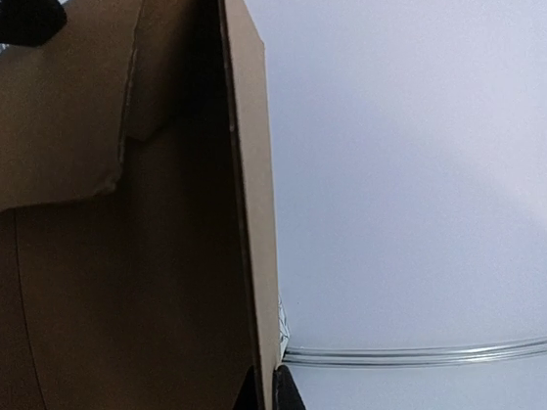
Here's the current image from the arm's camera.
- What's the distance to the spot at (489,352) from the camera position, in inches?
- Roughly 22.6 inches.
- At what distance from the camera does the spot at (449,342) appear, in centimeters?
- Roughly 60.6 centimeters.
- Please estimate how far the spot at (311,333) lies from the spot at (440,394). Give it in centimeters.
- Roughly 31.4 centimeters.
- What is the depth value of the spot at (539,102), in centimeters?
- Roughly 37.0 centimeters.
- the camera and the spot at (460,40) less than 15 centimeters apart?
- No.
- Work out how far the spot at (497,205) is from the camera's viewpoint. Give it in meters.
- Roughly 0.458 meters.
